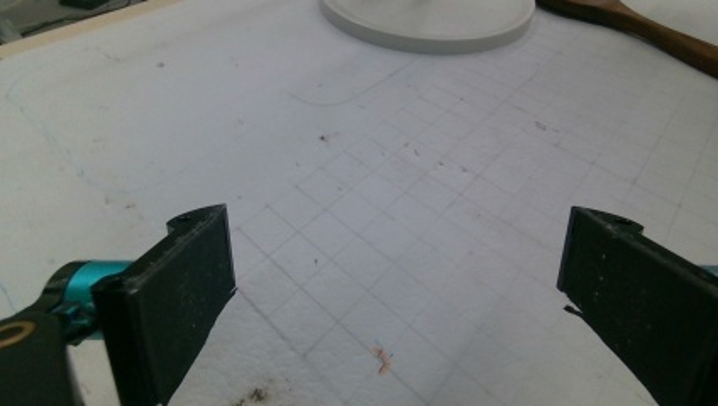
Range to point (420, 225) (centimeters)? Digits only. 19.2
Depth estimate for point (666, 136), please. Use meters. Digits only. 0.244
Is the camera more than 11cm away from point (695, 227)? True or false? True.
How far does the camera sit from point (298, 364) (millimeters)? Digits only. 147
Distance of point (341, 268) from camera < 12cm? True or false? False.
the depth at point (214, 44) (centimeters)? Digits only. 30.4
